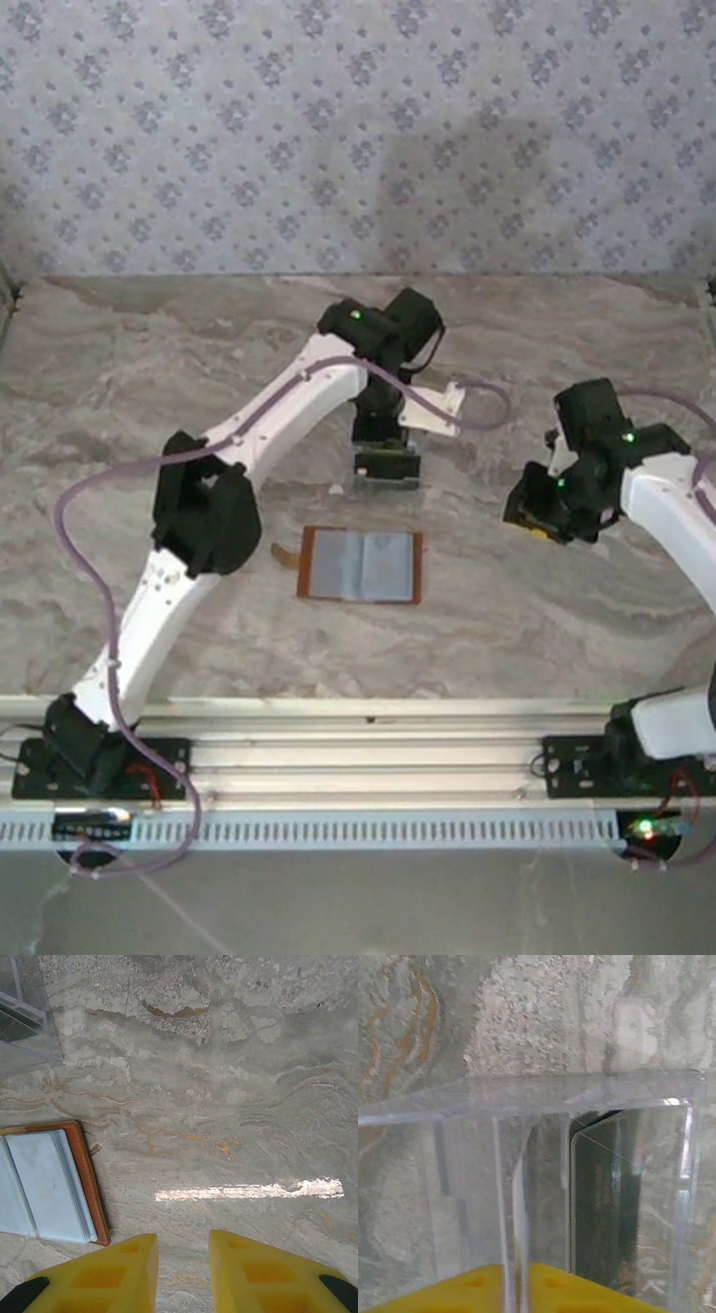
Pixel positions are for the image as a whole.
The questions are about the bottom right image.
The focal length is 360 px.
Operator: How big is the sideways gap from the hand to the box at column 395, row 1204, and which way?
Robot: left by 56 mm
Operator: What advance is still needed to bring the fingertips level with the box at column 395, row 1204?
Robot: 72 mm
